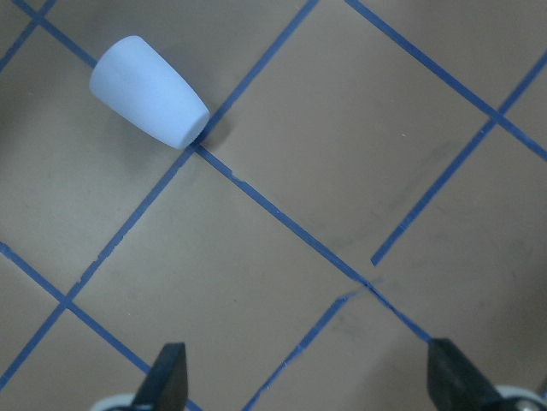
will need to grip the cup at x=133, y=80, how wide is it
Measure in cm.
Just about 6.9 cm.
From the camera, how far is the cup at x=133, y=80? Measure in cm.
About 38.7 cm from the camera.
